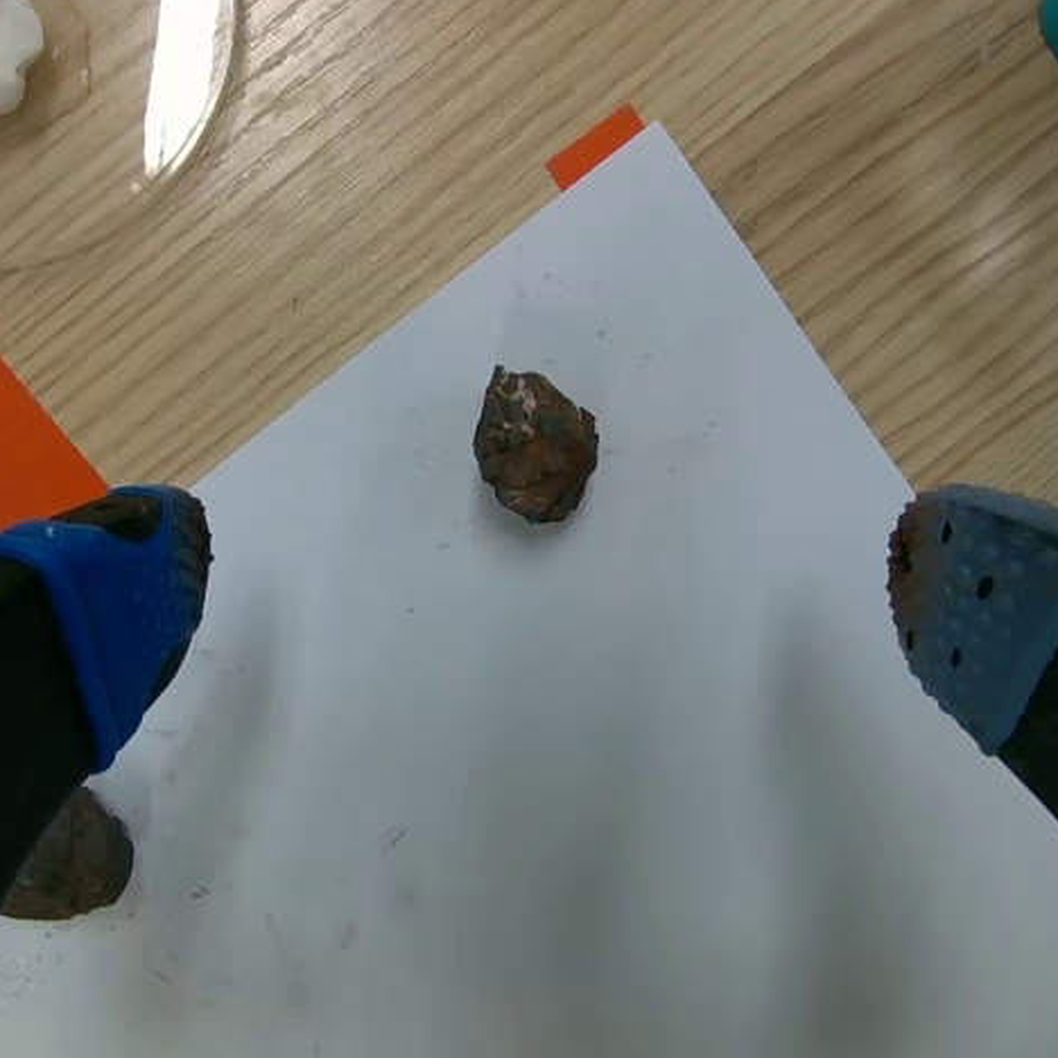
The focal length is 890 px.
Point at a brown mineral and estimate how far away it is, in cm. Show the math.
Position in the image: (536, 446)
Edges: (510, 509), (556, 388)
Apparent span = √((556 − 510)² + (509 − 388)²) = 129 px
Actual span ≈ 2.1 cm
Distance = focal length × actual span ÷ apparent span = 890 × 2.1 ÷ 129 = 14.5 cm
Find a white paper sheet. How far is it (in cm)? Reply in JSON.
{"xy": [496, 785], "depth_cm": 16.7}
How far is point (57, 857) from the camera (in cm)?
14.2
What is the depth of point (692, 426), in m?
0.164
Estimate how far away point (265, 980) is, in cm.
16.6
